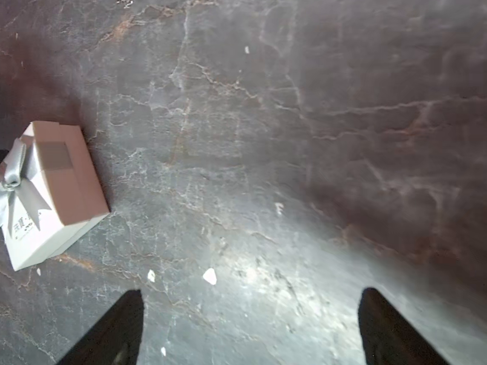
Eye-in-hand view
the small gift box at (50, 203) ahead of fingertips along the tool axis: 85 mm
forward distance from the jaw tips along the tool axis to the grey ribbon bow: 101 mm
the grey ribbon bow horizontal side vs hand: left
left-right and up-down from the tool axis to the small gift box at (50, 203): left 126 mm; down 25 mm
